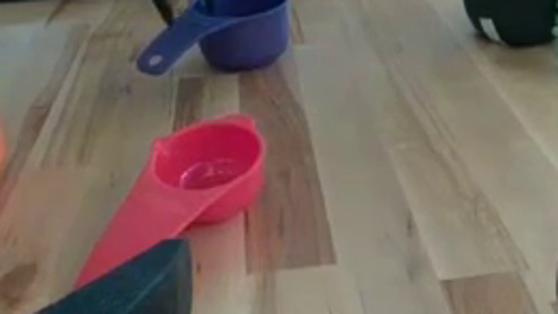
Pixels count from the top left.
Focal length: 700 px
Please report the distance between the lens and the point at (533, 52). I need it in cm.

52.7cm.

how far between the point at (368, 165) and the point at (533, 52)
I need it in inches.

8.2in.

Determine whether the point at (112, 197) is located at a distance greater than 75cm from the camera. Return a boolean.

False

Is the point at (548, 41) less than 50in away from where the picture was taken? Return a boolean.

True

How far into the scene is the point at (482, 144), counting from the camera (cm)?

41.7cm.

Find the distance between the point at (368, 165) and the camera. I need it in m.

0.405m.

